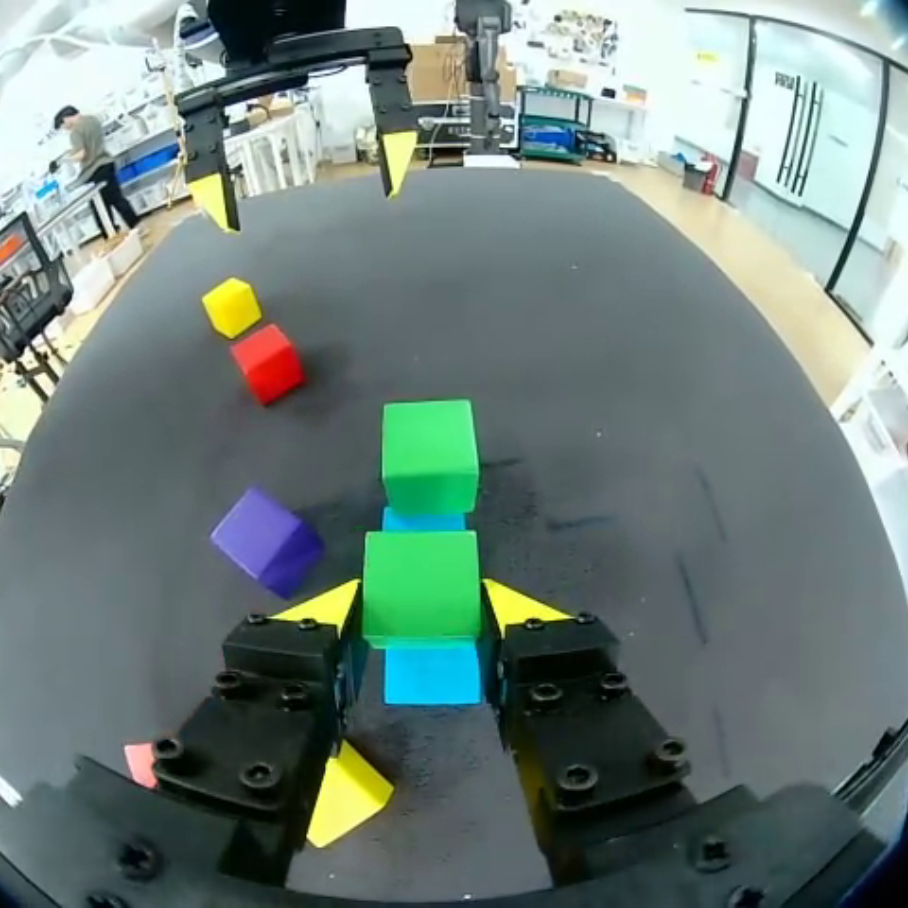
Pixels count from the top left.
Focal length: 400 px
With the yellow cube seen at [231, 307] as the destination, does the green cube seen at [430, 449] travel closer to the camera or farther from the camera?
farther

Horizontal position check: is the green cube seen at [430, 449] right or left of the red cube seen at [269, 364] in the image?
right

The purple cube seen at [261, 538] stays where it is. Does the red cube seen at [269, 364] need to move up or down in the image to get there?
down

